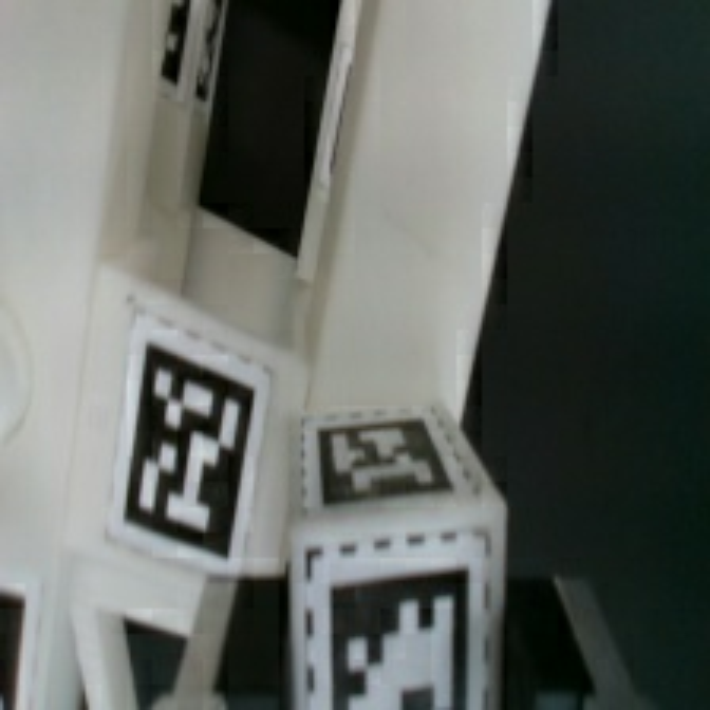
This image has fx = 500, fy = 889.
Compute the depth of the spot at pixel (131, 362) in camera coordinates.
9.2 cm, roughly.
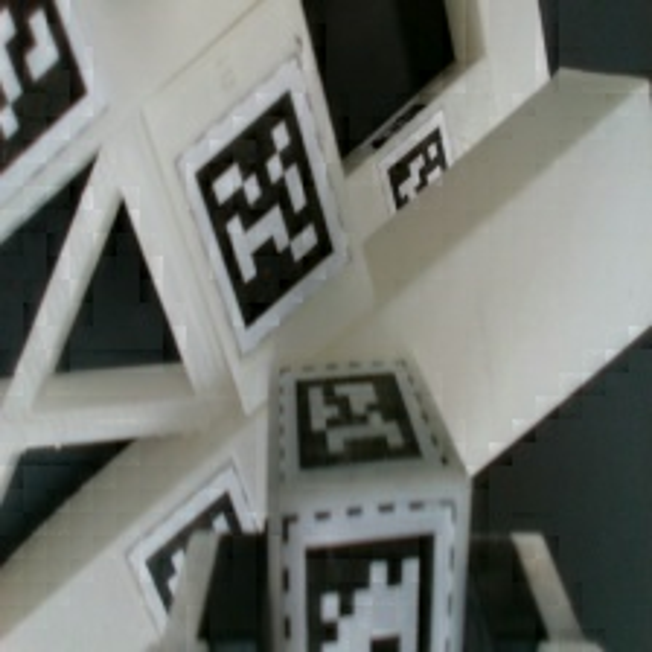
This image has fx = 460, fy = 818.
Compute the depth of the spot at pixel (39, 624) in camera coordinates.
10.1 cm, roughly.
